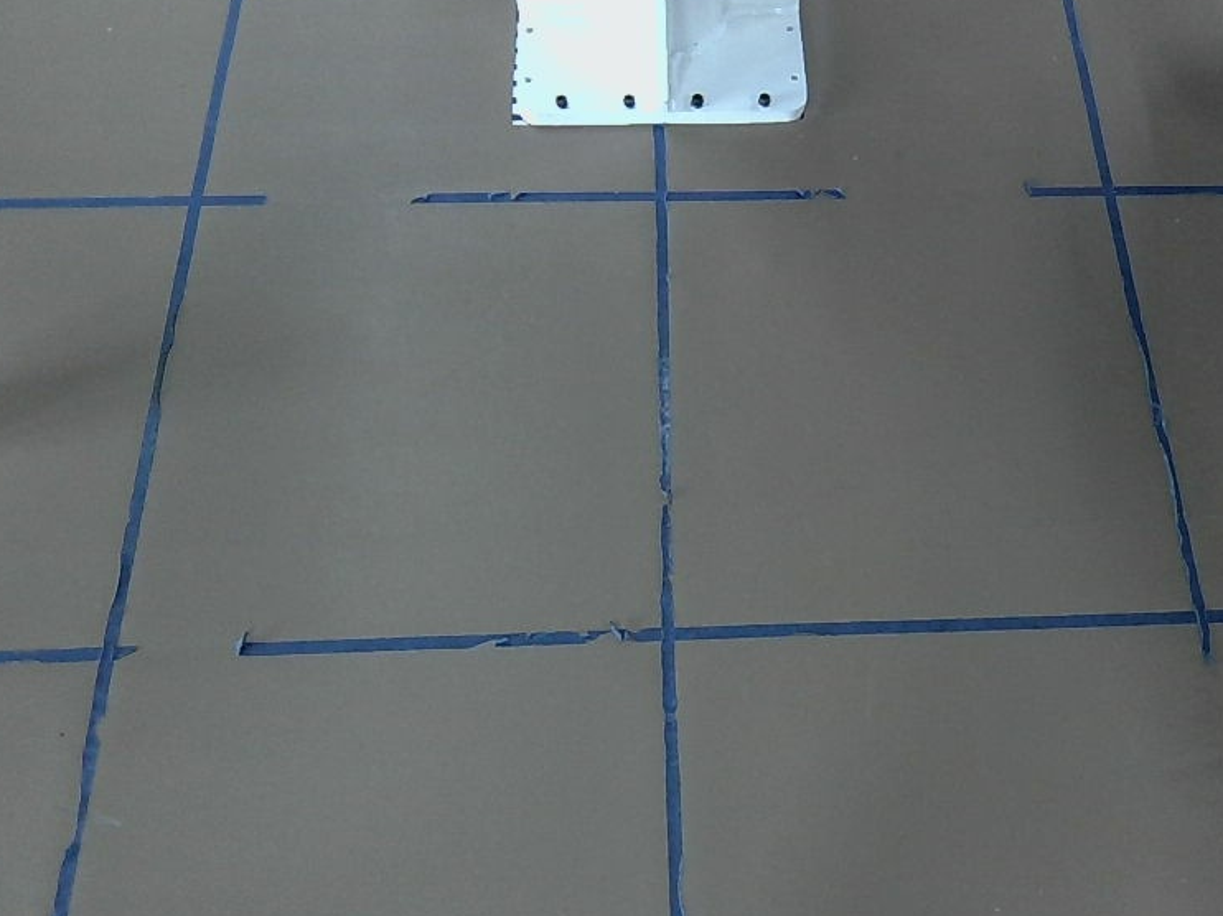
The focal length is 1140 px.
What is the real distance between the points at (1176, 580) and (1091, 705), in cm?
12.8
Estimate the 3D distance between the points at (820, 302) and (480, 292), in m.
0.284
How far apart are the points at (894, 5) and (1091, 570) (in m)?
0.595
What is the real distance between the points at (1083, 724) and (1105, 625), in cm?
7.8
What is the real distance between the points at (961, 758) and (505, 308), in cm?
51.1
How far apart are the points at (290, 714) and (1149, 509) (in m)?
0.659
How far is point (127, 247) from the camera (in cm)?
95.6
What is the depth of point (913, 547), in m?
0.875
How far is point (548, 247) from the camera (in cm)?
97.1
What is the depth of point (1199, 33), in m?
1.113
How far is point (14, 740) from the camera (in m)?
0.783
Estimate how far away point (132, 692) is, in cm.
80.3
